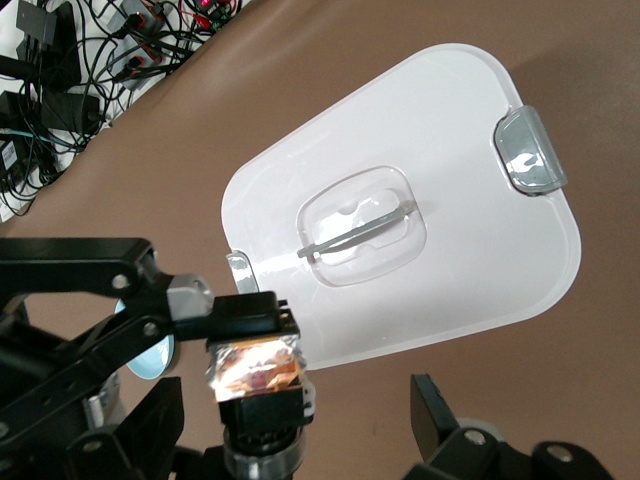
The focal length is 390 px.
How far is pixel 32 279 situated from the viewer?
7.61 inches

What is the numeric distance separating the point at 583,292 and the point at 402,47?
1.166 ft

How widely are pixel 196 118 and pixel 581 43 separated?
22.32 inches

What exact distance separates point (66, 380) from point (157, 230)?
0.603 m

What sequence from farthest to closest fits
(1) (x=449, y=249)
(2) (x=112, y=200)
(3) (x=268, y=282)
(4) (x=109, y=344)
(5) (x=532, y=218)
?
(2) (x=112, y=200) → (3) (x=268, y=282) → (1) (x=449, y=249) → (5) (x=532, y=218) → (4) (x=109, y=344)

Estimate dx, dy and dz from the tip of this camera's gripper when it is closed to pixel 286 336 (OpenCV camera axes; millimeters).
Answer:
(-8, -9, 41)

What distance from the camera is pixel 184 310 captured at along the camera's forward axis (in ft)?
0.676

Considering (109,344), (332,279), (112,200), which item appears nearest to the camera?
(109,344)

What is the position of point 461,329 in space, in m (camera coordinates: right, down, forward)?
(0.118, 0.074, 0.326)

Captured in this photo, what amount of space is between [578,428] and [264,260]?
1.281 feet

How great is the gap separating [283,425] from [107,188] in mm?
808

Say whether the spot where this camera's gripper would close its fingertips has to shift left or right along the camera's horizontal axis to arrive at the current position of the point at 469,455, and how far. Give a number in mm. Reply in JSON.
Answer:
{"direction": "right", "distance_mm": 48}

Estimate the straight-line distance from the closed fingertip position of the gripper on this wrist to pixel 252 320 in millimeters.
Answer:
55

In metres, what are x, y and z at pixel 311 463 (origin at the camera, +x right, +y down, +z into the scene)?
(-0.017, 0.352, 0.610)

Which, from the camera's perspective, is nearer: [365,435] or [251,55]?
[365,435]

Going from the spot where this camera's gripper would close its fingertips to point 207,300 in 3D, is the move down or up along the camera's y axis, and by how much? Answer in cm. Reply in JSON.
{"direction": "up", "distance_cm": 2.8}

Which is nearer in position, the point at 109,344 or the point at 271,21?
the point at 109,344

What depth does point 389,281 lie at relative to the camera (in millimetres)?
356

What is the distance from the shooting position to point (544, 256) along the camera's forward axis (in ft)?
0.950

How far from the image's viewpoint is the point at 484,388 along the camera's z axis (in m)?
0.466

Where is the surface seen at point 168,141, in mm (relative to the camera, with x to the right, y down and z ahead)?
(-290, -189, 726)

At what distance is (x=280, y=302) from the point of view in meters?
0.250

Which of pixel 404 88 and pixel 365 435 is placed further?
pixel 365 435

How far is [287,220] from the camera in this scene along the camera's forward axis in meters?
0.408

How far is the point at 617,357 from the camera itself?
0.397 m

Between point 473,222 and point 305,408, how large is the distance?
0.199m

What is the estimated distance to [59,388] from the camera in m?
0.200
